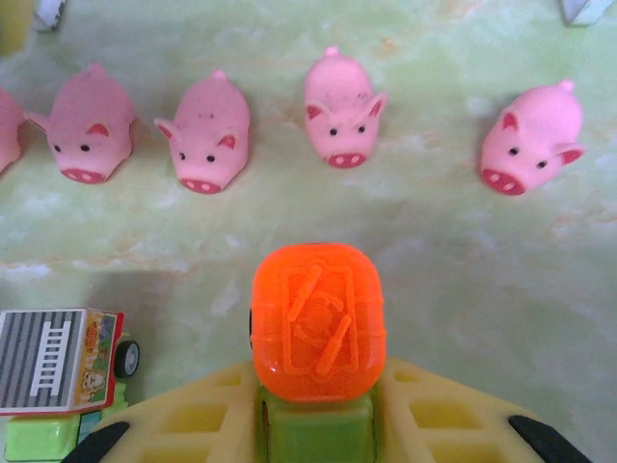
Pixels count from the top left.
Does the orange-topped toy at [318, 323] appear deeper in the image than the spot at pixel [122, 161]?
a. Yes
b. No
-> b
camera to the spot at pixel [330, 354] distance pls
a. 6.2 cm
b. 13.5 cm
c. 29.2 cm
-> a
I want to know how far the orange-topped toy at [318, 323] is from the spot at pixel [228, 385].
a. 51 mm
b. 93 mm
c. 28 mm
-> c
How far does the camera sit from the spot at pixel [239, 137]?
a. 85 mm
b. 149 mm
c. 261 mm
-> b
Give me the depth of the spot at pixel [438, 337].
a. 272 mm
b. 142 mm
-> b
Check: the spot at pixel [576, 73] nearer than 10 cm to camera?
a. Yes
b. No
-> b
